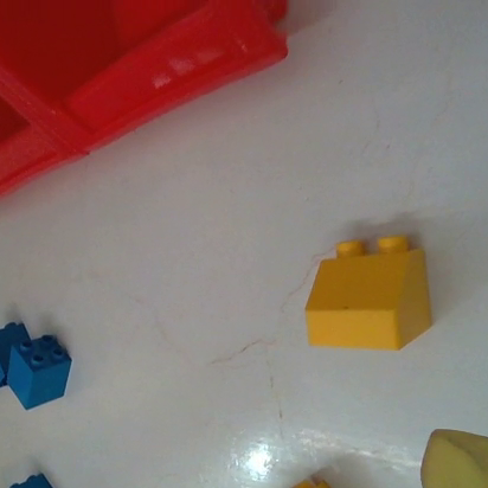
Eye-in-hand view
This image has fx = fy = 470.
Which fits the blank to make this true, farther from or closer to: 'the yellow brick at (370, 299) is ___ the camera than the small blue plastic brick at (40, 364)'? Closer to
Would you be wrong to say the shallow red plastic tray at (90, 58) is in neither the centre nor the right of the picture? No
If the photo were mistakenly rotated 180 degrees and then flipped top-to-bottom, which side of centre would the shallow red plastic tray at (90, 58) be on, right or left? Right
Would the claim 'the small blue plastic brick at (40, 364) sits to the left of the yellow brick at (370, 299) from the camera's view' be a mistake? No
